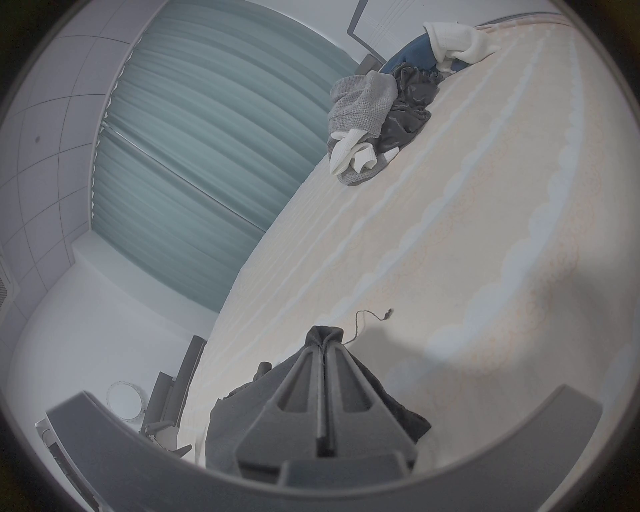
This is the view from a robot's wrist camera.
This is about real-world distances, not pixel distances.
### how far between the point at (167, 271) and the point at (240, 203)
1.47 m

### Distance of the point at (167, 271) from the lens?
1.81 m

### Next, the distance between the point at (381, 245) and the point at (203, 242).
2.02 m

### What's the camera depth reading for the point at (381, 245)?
0.15 m

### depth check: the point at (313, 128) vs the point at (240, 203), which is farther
the point at (240, 203)

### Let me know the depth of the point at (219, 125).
1.10 m

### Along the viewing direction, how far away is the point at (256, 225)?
1.61 m

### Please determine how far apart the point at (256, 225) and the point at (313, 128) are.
1.00 m

